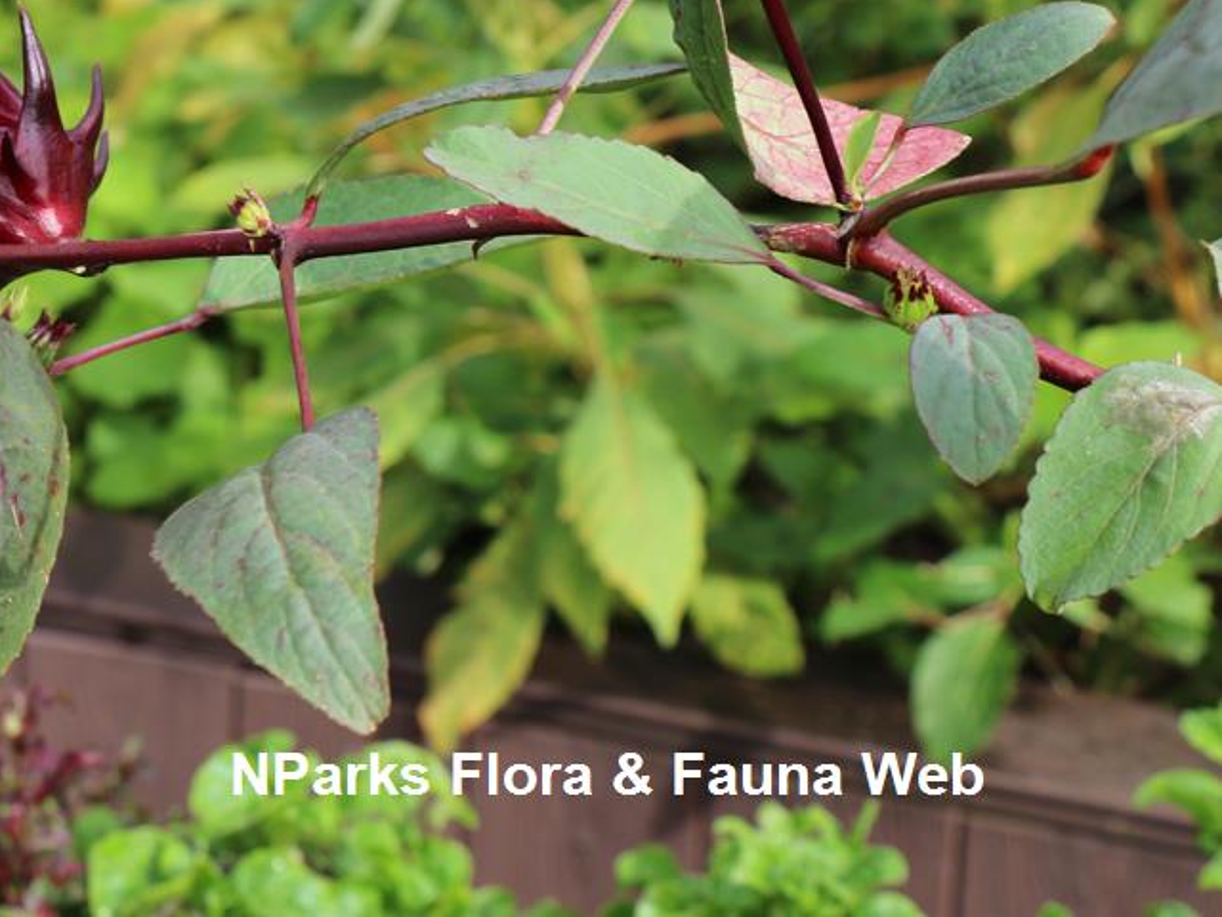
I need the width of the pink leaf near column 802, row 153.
Just about 14 millimeters.

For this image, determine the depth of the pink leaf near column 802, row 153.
Somewhere near 367 millimeters.

